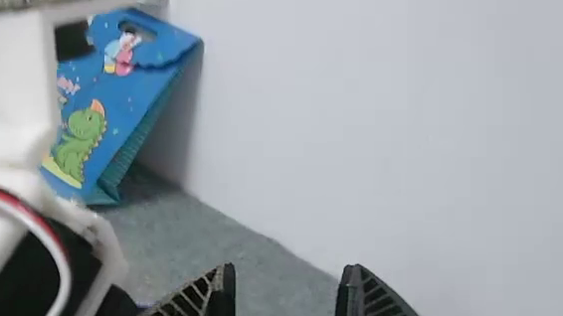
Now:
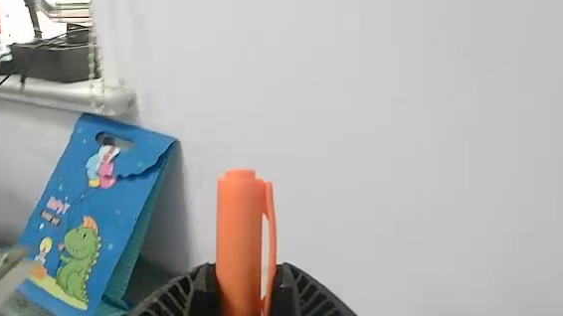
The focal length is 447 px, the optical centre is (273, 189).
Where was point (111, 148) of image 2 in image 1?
[133, 38]
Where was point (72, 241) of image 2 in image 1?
[76, 122]
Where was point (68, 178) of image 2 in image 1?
[82, 60]
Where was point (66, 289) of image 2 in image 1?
[62, 167]
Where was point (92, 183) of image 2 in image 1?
[107, 68]
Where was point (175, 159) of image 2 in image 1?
[195, 61]
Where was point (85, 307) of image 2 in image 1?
[79, 186]
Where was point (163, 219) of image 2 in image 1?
[169, 123]
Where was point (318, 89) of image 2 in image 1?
[361, 10]
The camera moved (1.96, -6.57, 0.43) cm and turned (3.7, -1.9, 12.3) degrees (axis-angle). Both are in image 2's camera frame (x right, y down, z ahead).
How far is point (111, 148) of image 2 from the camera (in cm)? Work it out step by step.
Match in image 1: (133, 38)
Lens distortion: small
Without the rotation = (133, 38) rotated by (-3.7, 1.9, -12.3) degrees = (126, 101)
Disparity in y = 101 - 148 = -47 px
Pixels from centre = 101 - 189 = -88 px
Depth = (focal length * move down - pixels from centre * move ahead) / disparity = (447 * (-6.57) - (-88) * 0.43) / (-47) = (-2936.79 - (-37.84)) / (-47) = -2898.95 / (-47) = 61.7 cm
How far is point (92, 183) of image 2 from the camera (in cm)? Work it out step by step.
Match in image 1: (107, 68)
Lens distortion: small
Without the rotation = (107, 68) rotated by (-3.7, 1.9, -12.3) degrees = (107, 135)
Disparity in y = 135 - 183 = -48 px
Pixels from centre = 135 - 189 = -54 px
Depth = (focal length * move down - pixels from centre * move ahead) / disparity = (447 * (-6.57) - (-54) * 0.43) / (-48) = (-2936.79 - (-23.22)) / (-48) = -2913.57 / (-48) = 60.7 cm
